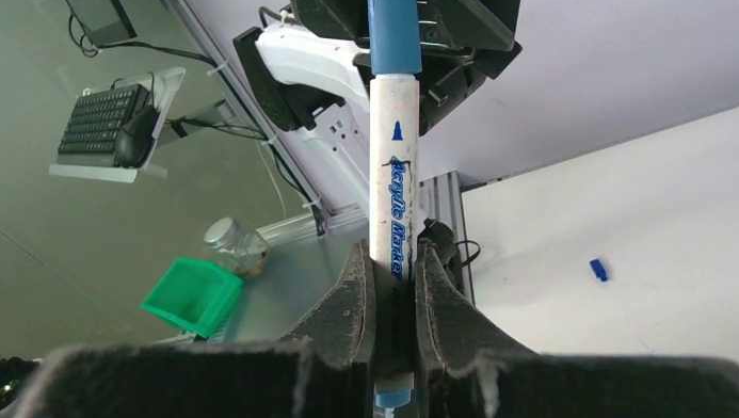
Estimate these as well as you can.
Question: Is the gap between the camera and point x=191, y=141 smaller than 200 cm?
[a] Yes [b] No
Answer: a

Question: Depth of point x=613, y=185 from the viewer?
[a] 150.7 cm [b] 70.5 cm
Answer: b

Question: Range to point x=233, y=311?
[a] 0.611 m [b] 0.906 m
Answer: b

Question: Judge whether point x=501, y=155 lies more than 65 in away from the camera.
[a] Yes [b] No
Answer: b

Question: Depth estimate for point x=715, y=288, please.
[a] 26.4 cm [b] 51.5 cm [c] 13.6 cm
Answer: b

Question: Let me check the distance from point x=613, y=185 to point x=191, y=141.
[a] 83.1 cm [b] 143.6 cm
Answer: a

